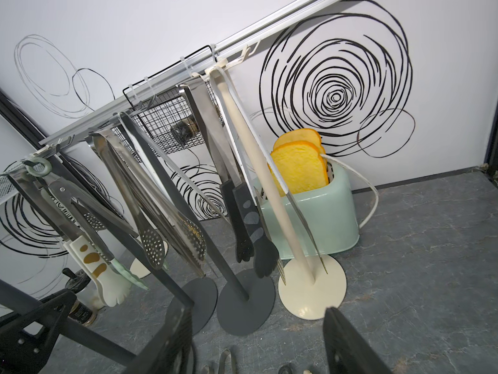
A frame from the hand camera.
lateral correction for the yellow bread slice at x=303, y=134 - Right.
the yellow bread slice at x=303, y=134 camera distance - 42 cm.
